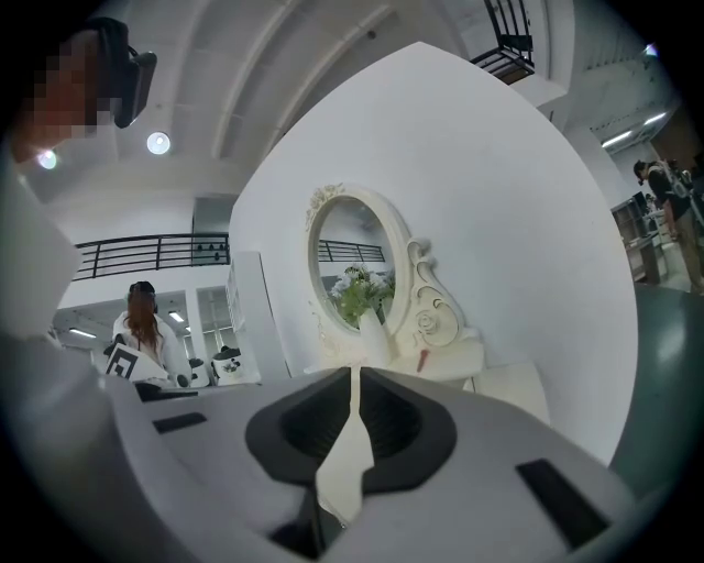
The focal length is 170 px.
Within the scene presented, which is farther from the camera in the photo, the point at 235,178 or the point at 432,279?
the point at 235,178

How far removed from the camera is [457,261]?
39.1 centimetres

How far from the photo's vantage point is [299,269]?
930 millimetres

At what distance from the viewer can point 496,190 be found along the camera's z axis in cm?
30.2

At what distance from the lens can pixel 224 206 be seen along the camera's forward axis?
3879 millimetres

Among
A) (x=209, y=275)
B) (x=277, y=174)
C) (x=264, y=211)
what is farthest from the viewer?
(x=209, y=275)

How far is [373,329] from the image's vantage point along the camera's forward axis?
493mm

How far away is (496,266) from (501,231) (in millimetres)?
86

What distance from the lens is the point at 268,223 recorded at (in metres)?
1.238

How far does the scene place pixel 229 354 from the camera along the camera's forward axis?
1.961 m

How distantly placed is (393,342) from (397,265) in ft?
0.826

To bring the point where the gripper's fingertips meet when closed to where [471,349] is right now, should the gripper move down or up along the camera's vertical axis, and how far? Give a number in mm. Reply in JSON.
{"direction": "down", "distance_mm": 113}

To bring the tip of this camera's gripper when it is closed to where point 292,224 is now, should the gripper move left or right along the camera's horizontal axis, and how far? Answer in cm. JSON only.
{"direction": "left", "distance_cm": 37.7}

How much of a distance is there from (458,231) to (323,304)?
617 mm

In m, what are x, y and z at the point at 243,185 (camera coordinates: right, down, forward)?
(-3.277, -2.901, 3.943)

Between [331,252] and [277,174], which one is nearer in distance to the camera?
[331,252]

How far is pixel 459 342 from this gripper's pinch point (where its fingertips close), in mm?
404

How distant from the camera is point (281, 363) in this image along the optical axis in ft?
4.191

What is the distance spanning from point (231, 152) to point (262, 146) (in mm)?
908

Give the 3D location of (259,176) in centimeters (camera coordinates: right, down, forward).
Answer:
(-102.5, -114.8, 145.4)

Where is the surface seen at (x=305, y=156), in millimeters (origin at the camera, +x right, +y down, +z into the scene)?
(-292, -752, 822)

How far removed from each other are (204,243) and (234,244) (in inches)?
74.97

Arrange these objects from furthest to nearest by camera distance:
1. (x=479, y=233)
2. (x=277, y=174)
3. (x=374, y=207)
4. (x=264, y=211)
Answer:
(x=264, y=211) > (x=277, y=174) > (x=374, y=207) > (x=479, y=233)

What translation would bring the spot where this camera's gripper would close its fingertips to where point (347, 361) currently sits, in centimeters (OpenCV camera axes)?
(-2.7, 29.7, 59.7)

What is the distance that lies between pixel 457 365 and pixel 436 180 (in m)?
0.479

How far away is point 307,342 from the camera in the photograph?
3.165 ft
